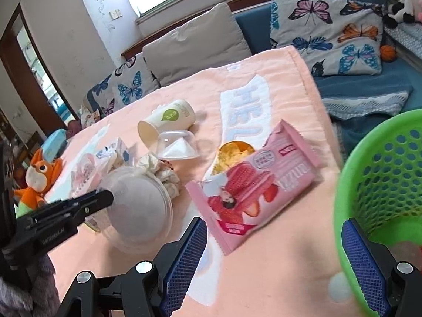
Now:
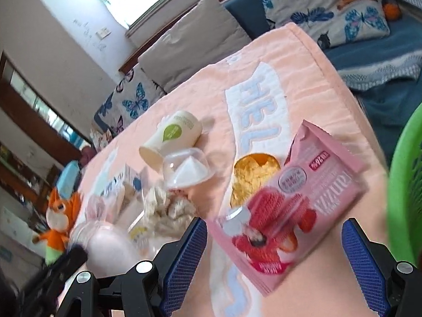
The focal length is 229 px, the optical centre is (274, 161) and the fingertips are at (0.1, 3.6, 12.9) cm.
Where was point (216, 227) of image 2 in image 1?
[197, 187]
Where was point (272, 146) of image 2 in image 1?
[252, 141]
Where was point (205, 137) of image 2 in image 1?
[196, 126]
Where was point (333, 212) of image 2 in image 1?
[292, 190]
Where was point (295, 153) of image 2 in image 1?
[270, 141]
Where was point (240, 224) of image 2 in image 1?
[217, 187]
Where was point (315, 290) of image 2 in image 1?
[269, 254]
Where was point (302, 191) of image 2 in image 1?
[270, 169]
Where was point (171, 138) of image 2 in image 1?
[169, 120]
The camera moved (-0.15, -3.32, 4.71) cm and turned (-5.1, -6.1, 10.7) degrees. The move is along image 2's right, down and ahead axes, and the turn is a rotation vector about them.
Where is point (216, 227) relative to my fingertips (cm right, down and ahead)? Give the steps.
Match in image 1: (197, 187)
Lens distortion: small
Corrected for the turn = (197, 187) rotated by (5.1, 6.1, -10.7) degrees = (228, 177)
Disparity in y = 177 - 227 = -50 px
Pixels from centre = 177 - 161 = 16 px
Depth = (focal length * move down - pixels from centre * move ahead) / disparity = (229 * (-3.32) - 16 * 4.71) / (-50) = (-760.28 - 75.36) / (-50) = -835.64 / (-50) = 16.7 cm
Right of the camera ≈ -4.4 cm
Down from the camera ≈ 5.1 cm
From the fingertips = (right, down, depth) - fingertips = (-4.4, 5.1, 16.7) - (0.1, 3.6, 12.9) = (-4.5, 1.5, 3.8) cm
Between the fingers? no
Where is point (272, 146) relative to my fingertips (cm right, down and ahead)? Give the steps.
Match in image 1: (252, 141)
Lens distortion: small
Corrected for the turn = (252, 141) rotated by (5.1, 6.1, -10.7) degrees = (271, 123)
Disparity in y = 123 - 146 = -23 px
Pixels from centre = 123 - 161 = -38 px
Depth = (focal length * move down - pixels from centre * move ahead) / disparity = (229 * (-3.32) - (-38) * 4.71) / (-23) = (-760.28 - (-178.98)) / (-23) = -581.3 / (-23) = 25.3 cm
Right of the camera = (x - centre x) * depth / focal length = (272 - 274) * 25.3 / 229 = -0.2 cm
Down from the camera = (y - centre y) * depth / focal length = (146 - 161) * 25.3 / 229 = -1.7 cm
From the fingertips = (right, down, depth) - fingertips = (-0.2, -1.7, 25.3) - (0.1, 3.6, 12.9) = (-0.3, -5.3, 12.4) cm
Between the fingers? no
